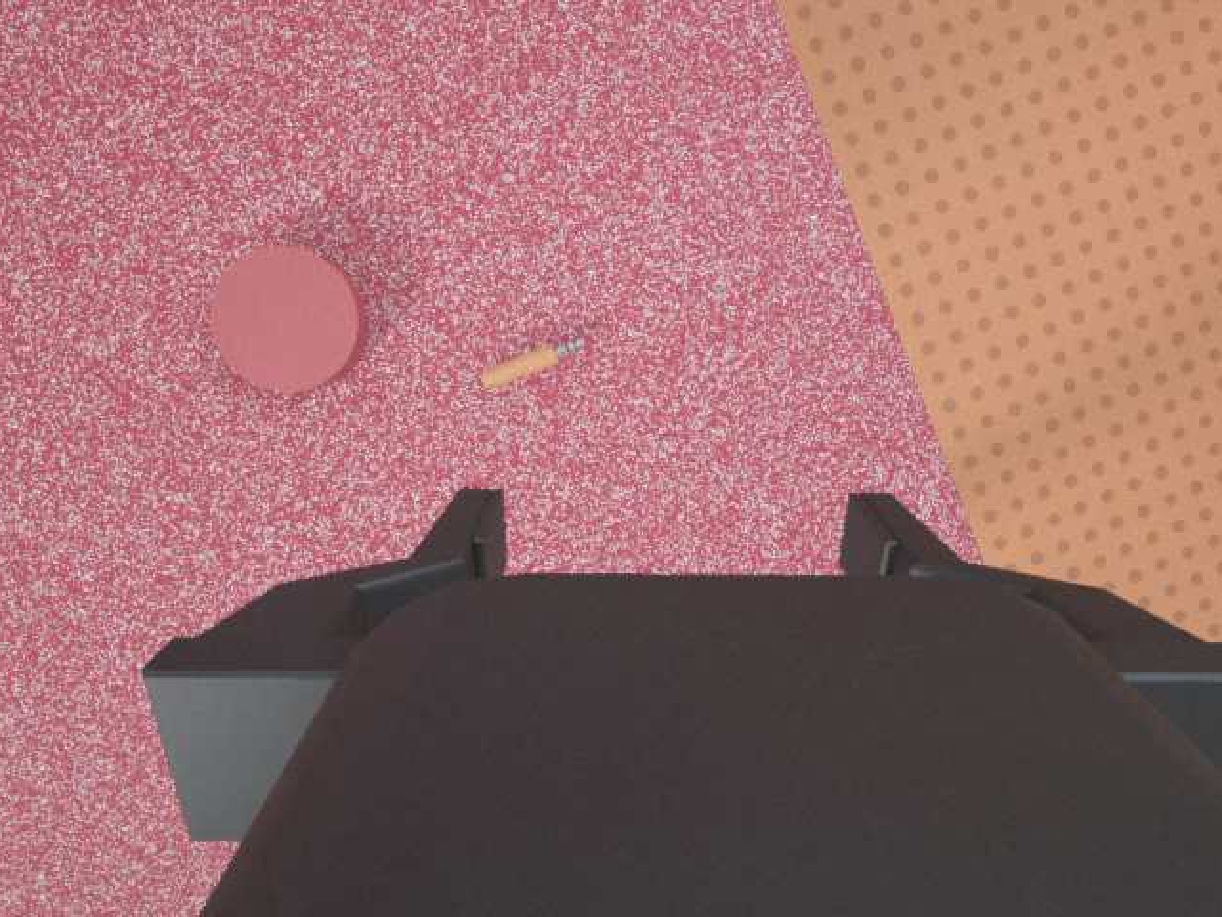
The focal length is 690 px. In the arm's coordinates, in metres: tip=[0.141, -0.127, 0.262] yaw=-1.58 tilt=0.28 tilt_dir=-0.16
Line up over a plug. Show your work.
Plug: pixel (526, 363)
Going straight down, the gripper lands at: (619, 443)
Gap right in the image ~ -0.041 m
Gap up in the image ~ 0.035 m
Image right, in the arm's axes = (cos(yaw), sin(yaw)) = (cos(-1.58), sin(-1.58)) = (-0.009, -1.000)
Image up, in the arm's axes = (-sin(yaw), cos(yaw)) = (1.000, -0.009)
Move = gap right * image right + gap up * image up = -0.041 * (-0.009, -1.000) + 0.035 * (1.000, -0.009) = (0.035, 0.041) m
New position = tip + move = (0.141, -0.127) + (0.035, 0.041) = (0.176, -0.086) m
Distance to move = sqrt(0.035**2 + 0.041**2) = 0.054 m
Lined up before the move (within 0.02 m)? 0.054 >= 0.02, so no
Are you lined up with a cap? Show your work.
Cap: pixel (289, 319)
Going straight down, the gripper lands at: (619, 443)
Gap right in the image ~ -0.136 m
Gap up in the image ~ 0.051 m
Image right, in the arm's axes = (cos(yaw), sin(yaw)) = (cos(-1.58), sin(-1.58)) = (-0.009, -1.000)
Image up, in the arm's axes = (-sin(yaw), cos(yaw)) = (1.000, -0.009)
Move = gap right * image right + gap up * image up = -0.136 * (-0.009, -1.000) + 0.051 * (1.000, -0.009) = (0.052, 0.136) m
New position = tip + move = (0.141, -0.127) + (0.052, 0.136) = (0.193, 0.009) m
Distance to move = sqrt(0.052**2 + 0.136**2) = 0.146 m
Lined up (within 0.02 m)? 0.146 >= 0.02, so no
